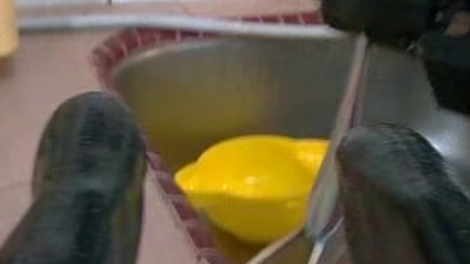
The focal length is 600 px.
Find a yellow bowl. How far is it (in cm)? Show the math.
Location: (250, 183)
Edge pixels: (196, 162), (307, 198)
Span in pixels = sqrt((307 - 196)**2 + (198 - 162)**2) = 117 px
Actual span ~ 9.5 cm
Depth = focal length * actual span / span in pixels = 600 * 9.5 / 117 = 48.7 cm
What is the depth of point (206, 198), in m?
0.447
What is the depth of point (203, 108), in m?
0.495
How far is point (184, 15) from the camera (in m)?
0.502
